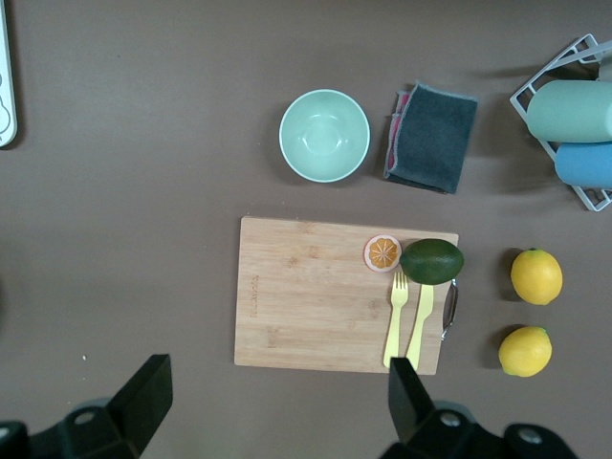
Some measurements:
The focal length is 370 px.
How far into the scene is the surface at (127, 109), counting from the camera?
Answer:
About 52.6 cm
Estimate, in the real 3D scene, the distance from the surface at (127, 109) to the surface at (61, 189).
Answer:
About 15.5 cm
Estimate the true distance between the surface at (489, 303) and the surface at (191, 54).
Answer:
About 59.1 cm
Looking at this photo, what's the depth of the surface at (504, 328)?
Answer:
About 60.5 cm
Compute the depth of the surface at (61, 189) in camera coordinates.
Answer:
About 54.1 cm
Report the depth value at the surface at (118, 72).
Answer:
About 51.7 cm
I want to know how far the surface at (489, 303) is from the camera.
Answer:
About 59.6 cm
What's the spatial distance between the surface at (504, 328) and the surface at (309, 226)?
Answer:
About 36.6 cm
